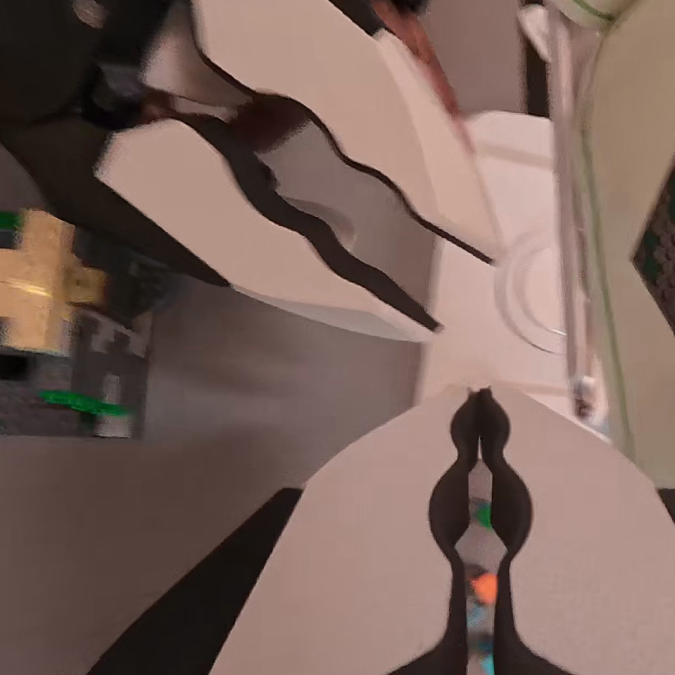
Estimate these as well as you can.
- depth of pixel (279, 80): 16 cm
- pixel (560, 380) distance to camera: 36 cm
- pixel (444, 512) depth estimate: 9 cm
- nearest to cam (pixel (85, 353)|pixel (655, 612)): pixel (655, 612)
